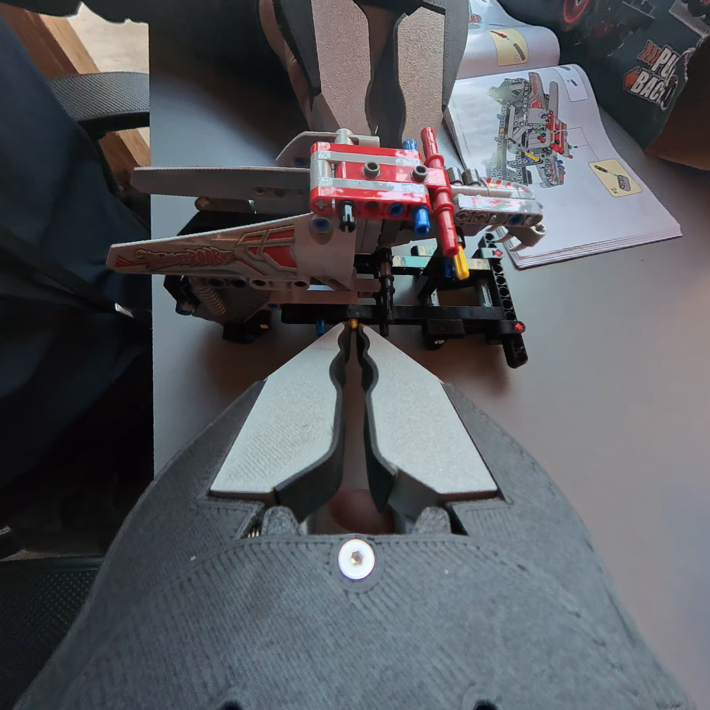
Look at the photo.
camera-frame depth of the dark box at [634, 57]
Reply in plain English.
Along the camera's viewing axis, the dark box at [634, 57] is 9.0 in out.
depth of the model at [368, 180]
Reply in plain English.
Along the camera's viewing axis, the model at [368, 180] is 3.8 in out.
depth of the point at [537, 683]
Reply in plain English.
Along the camera's viewing axis, the point at [537, 683] is 1.5 in out.
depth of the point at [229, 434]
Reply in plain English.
Along the camera's viewing axis, the point at [229, 434] is 3.0 in out.
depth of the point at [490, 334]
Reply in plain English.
Along the camera's viewing axis, the point at [490, 334] is 6.6 in out.
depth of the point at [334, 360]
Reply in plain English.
Along the camera's viewing axis, the point at [334, 360] is 4.2 in out.
